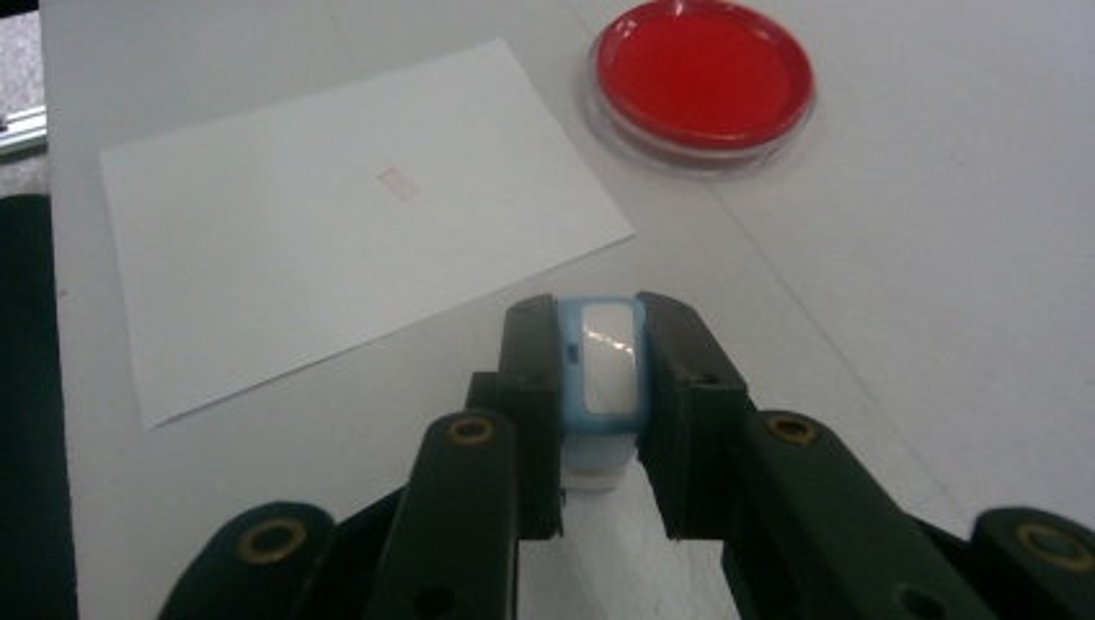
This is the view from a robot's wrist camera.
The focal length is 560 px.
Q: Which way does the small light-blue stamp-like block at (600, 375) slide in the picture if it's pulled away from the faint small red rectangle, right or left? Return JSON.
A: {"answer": "right"}
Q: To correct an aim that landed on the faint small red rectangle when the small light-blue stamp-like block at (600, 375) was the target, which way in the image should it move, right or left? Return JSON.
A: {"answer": "right"}
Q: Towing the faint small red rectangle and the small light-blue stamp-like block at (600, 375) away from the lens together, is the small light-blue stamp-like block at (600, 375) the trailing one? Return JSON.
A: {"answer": "yes"}
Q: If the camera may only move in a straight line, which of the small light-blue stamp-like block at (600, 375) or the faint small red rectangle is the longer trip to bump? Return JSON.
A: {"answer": "the faint small red rectangle"}
